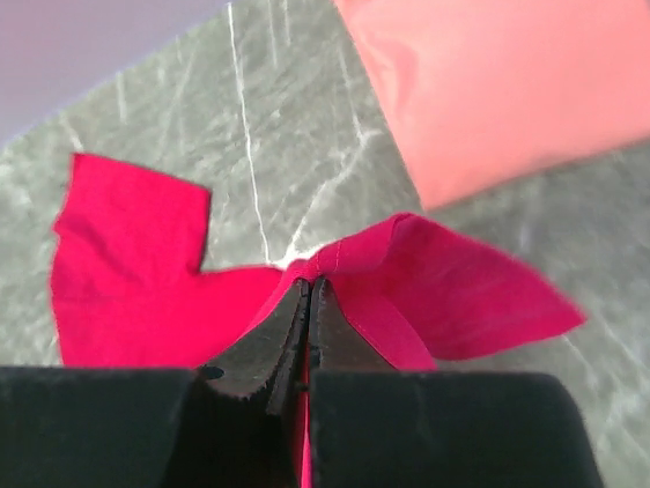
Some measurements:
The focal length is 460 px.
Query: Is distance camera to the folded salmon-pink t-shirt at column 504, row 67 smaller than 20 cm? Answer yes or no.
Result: No
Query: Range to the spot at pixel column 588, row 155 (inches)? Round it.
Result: 15 in
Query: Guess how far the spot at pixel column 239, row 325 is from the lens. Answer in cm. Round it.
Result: 47 cm
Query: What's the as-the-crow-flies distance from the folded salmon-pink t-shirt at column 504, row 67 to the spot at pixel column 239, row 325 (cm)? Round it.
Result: 35 cm
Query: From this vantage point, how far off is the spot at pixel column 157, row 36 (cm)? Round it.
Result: 48 cm
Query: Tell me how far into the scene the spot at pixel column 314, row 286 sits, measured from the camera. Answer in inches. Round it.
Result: 5 in
